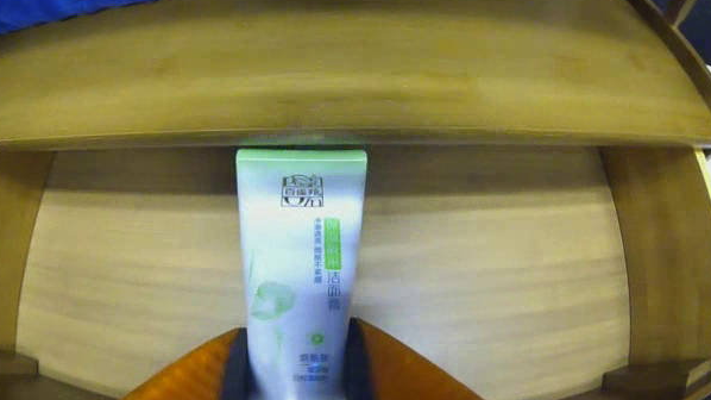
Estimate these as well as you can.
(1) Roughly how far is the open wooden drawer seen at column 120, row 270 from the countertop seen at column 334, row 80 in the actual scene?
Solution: 23.6 cm
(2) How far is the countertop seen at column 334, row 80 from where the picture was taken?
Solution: 18.6 cm
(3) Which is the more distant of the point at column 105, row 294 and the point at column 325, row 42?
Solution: The point at column 105, row 294
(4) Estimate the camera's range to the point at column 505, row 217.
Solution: 30.1 cm
